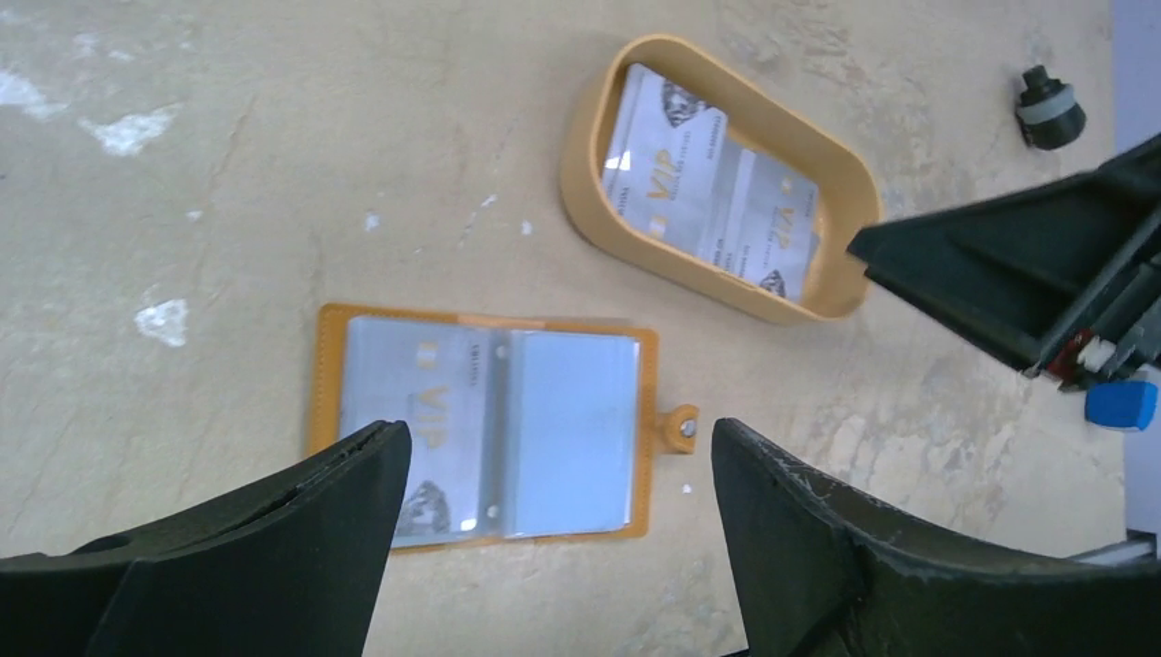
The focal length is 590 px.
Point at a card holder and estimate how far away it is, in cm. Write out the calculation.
Position in the image: (522, 396)
Opposite edges: (311, 422), (692, 449)
Apparent size = sqrt((692 - 311)**2 + (449 - 422)**2) = 382 px
Actual size ~ 17.0 cm
Distance = focal length * actual size / apparent size = 590 * 17.0 / 382 = 26.3 cm
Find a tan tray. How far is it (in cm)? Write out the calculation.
Position in the image: (767, 129)
Opposite edges: (680, 282), (770, 101)
Apparent size = sqrt((770 - 680)**2 + (282 - 101)**2) = 202 px
Actual size ~ 10.8 cm
Distance = focal length * actual size / apparent size = 590 * 10.8 / 202 = 31.5 cm
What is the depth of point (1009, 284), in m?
0.21
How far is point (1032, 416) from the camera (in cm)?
49.4
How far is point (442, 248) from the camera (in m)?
0.26
